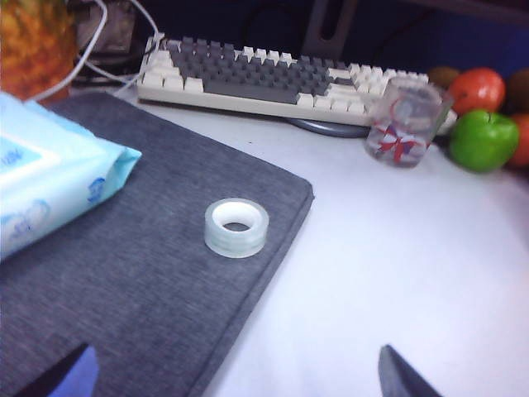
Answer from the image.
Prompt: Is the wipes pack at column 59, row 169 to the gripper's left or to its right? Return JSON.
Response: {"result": "left"}

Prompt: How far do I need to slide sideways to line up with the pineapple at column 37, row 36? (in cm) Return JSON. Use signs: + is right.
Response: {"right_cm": -21.3}

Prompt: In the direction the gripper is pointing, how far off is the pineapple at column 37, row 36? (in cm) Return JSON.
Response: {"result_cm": 31.5}

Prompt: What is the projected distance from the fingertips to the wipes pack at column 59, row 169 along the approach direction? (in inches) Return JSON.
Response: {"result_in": 6.0}

